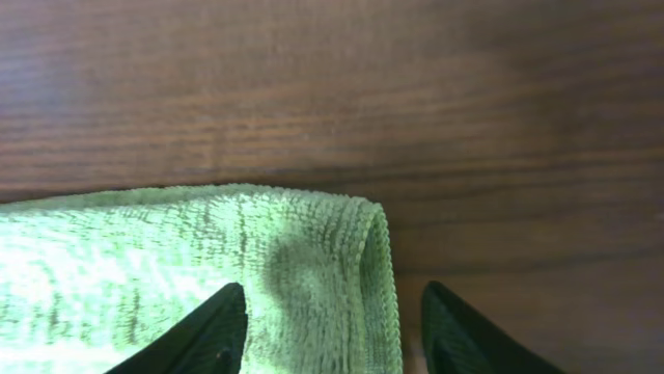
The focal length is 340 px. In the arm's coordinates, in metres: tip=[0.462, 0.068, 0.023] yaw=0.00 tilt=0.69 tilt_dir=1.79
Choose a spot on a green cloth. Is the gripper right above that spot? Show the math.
Green cloth: pixel (118, 258)
Going straight down, the gripper lands at: (333, 306)
Error right in the image ≈ -0.080 m
Error up in the image ≈ 0.014 m
Image right, in the arm's axes = (cos(yaw), sin(yaw)) = (cos(0.00), sin(0.00)) = (1.000, 0.000)
Image up, in the arm's axes = (-sin(yaw), cos(yaw)) = (0.000, 1.000)
Move = error right · image right + error up · image up = -0.080 · (1.000, 0.000) + 0.014 · (0.000, 1.000) = (-0.080, 0.014) m
Goal = tip + move = (0.462, 0.068) + (-0.080, 0.014) = (0.382, 0.082) m
Length of the move = √((-0.080)² + 0.014²) = 0.081 m
Lined up (within 0.02 m)? 0.081 ≥ 0.02, so no
